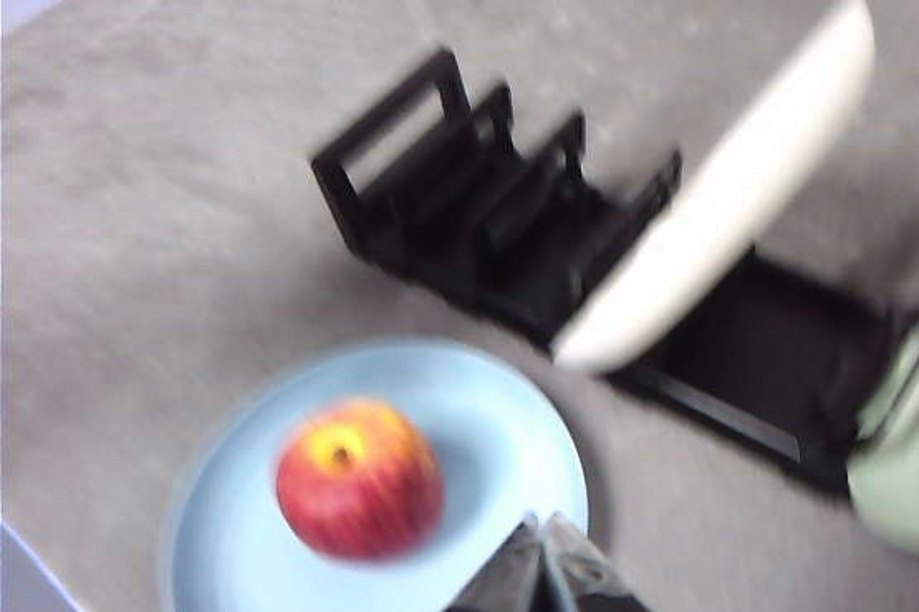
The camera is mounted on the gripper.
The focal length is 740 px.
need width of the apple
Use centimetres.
6.8 cm

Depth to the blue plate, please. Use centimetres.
35.4 cm

